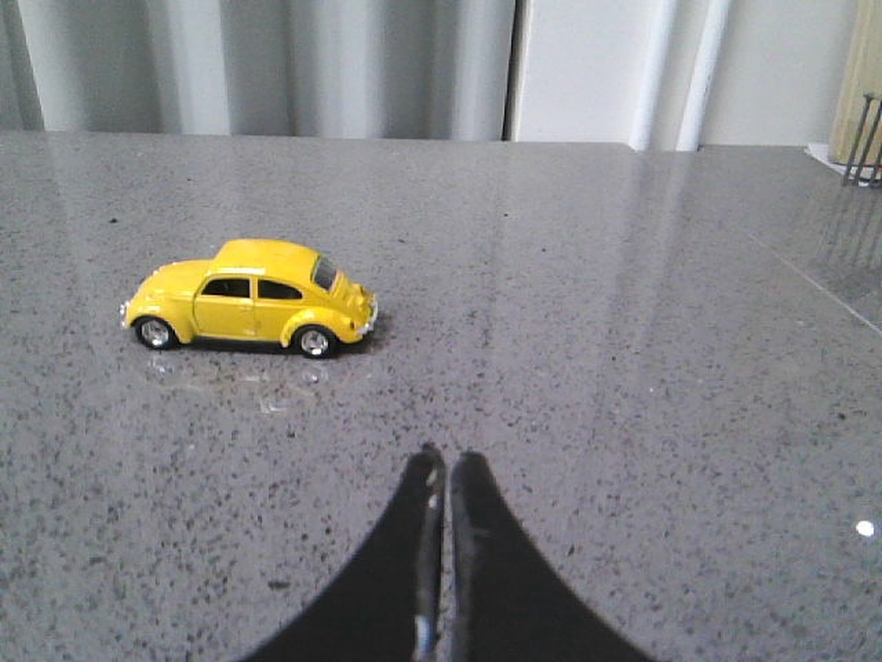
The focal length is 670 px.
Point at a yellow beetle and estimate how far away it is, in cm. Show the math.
Pixel: (270, 290)
Endpoints: (138, 289), (376, 303)
Apparent span = sqrt((376 - 138)^2 + (303 - 289)^2) = 238 px
Actual span: about 10.5 cm
Distance from the camera = focal length * actual span / apparent span = 670 * 10.5 / 238 = 29.6 cm
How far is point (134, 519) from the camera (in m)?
0.22
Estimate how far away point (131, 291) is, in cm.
34.6
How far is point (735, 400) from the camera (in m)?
0.29
